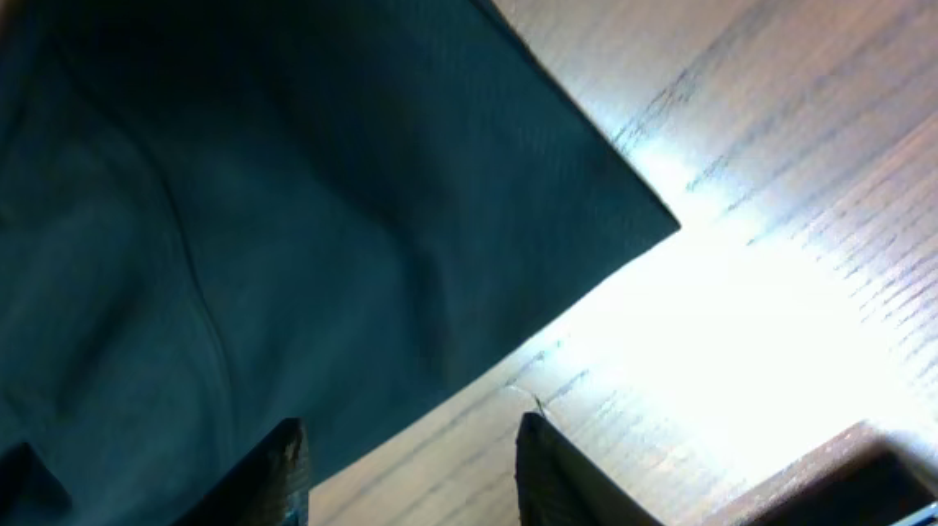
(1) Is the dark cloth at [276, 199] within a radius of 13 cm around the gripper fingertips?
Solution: Yes
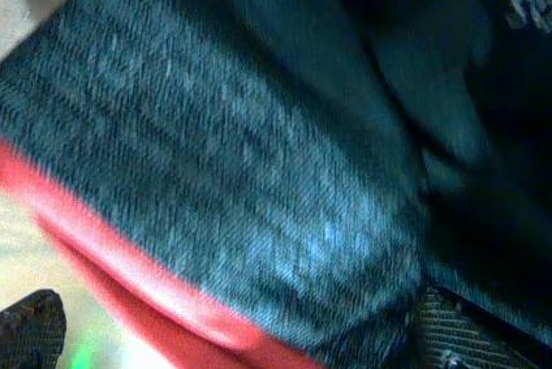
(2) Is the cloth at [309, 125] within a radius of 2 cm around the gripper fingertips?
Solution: No
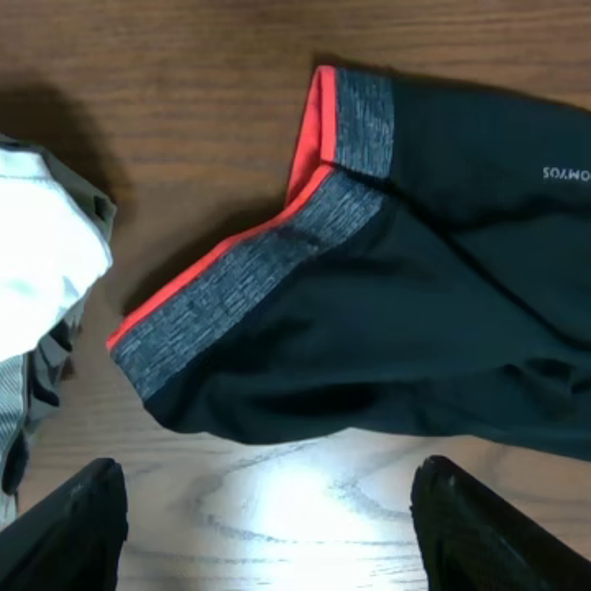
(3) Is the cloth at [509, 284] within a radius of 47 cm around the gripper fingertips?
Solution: Yes
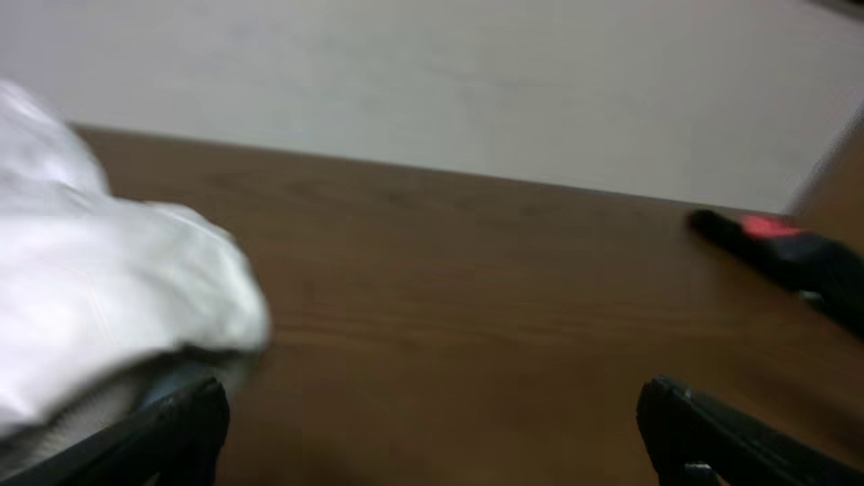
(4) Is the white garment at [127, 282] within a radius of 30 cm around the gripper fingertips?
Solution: Yes
